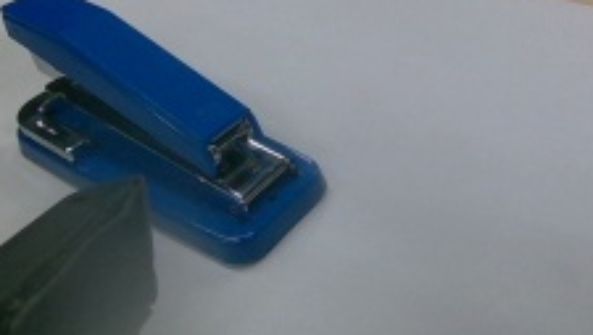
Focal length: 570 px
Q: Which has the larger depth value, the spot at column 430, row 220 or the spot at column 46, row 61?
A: The spot at column 46, row 61.
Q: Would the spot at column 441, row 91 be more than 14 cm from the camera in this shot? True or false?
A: True.
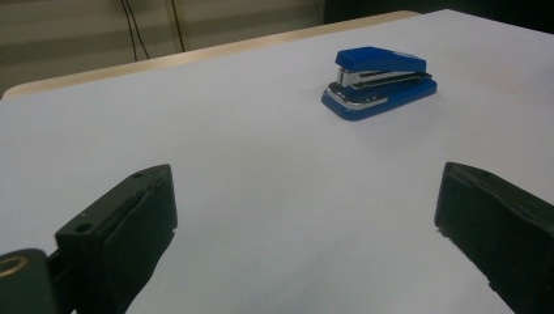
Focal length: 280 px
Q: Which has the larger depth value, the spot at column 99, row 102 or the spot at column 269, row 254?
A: The spot at column 99, row 102.
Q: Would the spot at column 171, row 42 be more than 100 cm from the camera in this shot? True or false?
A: True.
